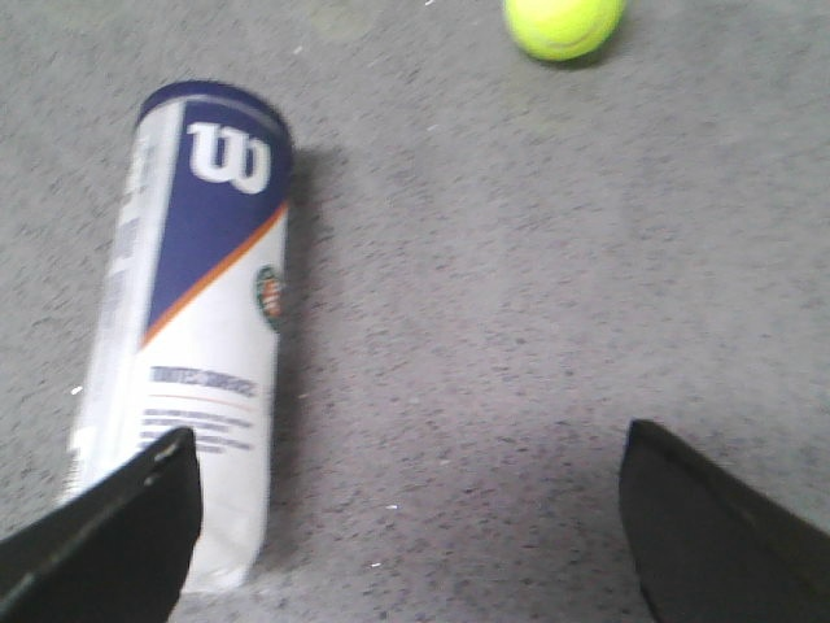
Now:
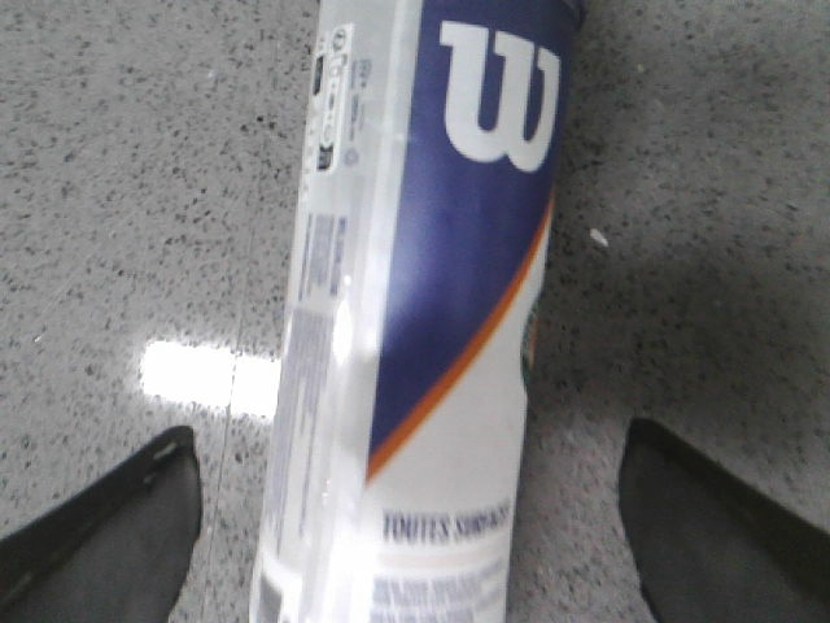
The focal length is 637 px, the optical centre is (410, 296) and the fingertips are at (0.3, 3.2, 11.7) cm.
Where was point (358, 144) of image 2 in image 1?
[146, 182]
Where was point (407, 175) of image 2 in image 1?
[172, 190]
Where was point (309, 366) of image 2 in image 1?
[111, 302]
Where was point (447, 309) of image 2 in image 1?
[196, 253]
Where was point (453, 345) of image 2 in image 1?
[199, 272]
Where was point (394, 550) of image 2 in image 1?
[159, 389]
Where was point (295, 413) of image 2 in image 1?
[99, 332]
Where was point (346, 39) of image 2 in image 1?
[144, 143]
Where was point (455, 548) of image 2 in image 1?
[206, 391]
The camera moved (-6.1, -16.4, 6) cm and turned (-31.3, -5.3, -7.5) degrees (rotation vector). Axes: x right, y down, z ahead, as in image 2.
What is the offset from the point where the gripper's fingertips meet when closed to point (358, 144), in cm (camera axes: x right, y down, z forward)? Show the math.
In image 1: (146, 182)
Lens distortion: small
Corrected for the turn = (146, 182) rotated by (31.3, 5.3, 7.5) degrees = (190, -296)
Disparity in y = -296 - 144 = -440 px
Pixels from centre = -296 - 296 = -592 px
Depth = (focal length * move down - pixels from centre * move ahead) / disparity = (637 * (-16.4) - (-592) * 6) / (-440) = (-10446.8 - (-3552)) / (-440) = -6894.8 / (-440) = 15.7 cm
Right of the camera = (x - centre x) * depth / focal length = (358 - 410) * 15.7 / 637 = -1.3 cm
Down from the camera = (y - centre y) * depth / focal length = (144 - 296) * 15.7 / 637 = -3.7 cm
Offset = (right, down, depth) - fingertips = (-1.3, -3.7, 15.7) - (0.3, 3.2, 11.7) = (-1.6, -6.9, 4.0) cm
Between the fingers? no
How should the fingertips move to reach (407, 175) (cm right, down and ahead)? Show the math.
In image 1: (172, 190)
Lens distortion: small
Corrected for the turn = (172, 190) rotated by (31.3, 5.3, 7.5) degrees = (223, -280)
Disparity in y = -280 - 175 = -455 px
Pixels from centre = -280 - 296 = -576 px
Depth = (focal length * move down - pixels from centre * move ahead) / disparity = (637 * (-16.4) - (-576) * 6) / (-455) = (-10446.8 - (-3456)) / (-455) = -6990.8 / (-455) = 15.4 cm
Right of the camera = (x - centre x) * depth / focal length = (407 - 410) * 15.4 / 637 = -0.1 cm
Down from the camera = (y - centre y) * depth / focal length = (175 - 296) * 15.4 / 637 = -2.9 cm
Offset = (right, down, depth) - fingertips = (-0.1, -2.9, 15.4) - (0.3, 3.2, 11.7) = (-0.4, -6.1, 3.7) cm
Between the fingers? no
